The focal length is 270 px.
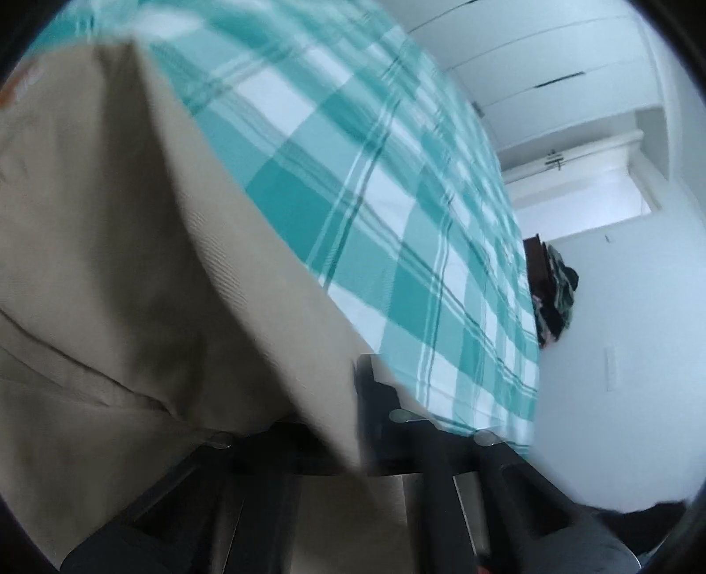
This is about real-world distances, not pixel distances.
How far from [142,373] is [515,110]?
2.35 meters

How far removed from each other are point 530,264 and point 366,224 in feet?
6.14

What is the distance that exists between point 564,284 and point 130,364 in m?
2.31

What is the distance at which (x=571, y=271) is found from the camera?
1.61 meters

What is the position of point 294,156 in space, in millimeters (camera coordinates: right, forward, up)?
(-53, 228, 121)

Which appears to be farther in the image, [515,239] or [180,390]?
[515,239]

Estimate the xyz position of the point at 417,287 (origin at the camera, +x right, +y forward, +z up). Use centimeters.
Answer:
(7.8, 32.3, 0.0)

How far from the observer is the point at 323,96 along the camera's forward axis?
27.6cm

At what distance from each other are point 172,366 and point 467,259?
0.47 meters

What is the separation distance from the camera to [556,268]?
5.511 feet

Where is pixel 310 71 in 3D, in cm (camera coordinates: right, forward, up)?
(-5.3, 26.9, 27.8)

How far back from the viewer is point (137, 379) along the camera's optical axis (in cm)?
10.2

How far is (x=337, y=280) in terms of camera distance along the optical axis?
23.6 cm

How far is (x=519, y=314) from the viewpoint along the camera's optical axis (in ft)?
2.37

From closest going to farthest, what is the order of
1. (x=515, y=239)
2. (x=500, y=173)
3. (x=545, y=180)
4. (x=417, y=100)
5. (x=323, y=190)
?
(x=323, y=190) < (x=417, y=100) < (x=515, y=239) < (x=500, y=173) < (x=545, y=180)

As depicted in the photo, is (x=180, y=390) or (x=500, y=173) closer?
(x=180, y=390)

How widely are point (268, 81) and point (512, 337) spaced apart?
735 millimetres

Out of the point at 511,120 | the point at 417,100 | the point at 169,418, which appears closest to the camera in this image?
the point at 169,418

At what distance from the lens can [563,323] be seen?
5.126 feet

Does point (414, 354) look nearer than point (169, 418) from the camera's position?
No

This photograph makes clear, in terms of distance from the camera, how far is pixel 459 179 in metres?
0.56

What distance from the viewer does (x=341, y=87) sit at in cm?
31.2

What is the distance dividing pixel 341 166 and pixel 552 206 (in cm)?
304.3
